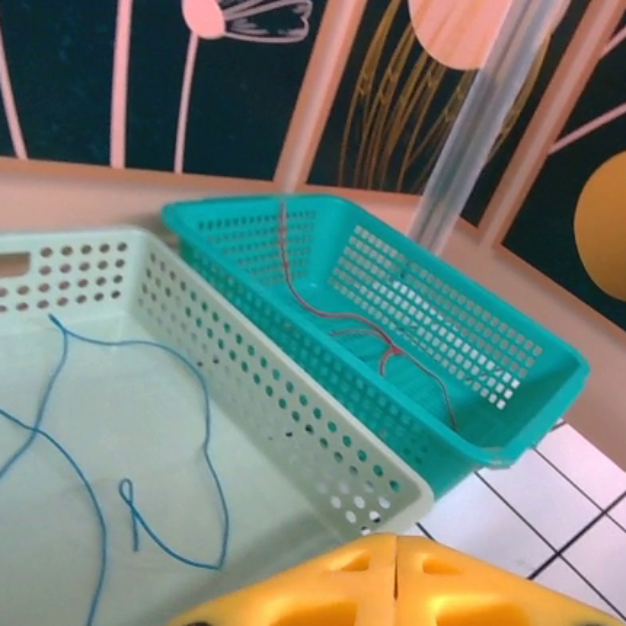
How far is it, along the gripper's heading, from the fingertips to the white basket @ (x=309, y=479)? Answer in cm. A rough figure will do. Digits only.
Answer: 26
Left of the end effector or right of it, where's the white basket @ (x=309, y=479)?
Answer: left
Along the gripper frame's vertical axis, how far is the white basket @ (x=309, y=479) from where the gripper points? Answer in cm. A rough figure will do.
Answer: 19 down
